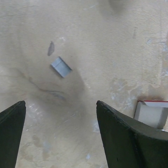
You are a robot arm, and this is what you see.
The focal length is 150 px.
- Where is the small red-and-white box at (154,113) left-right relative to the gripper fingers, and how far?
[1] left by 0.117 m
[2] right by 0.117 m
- [2]
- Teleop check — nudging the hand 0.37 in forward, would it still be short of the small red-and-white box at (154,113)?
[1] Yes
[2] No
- [1]
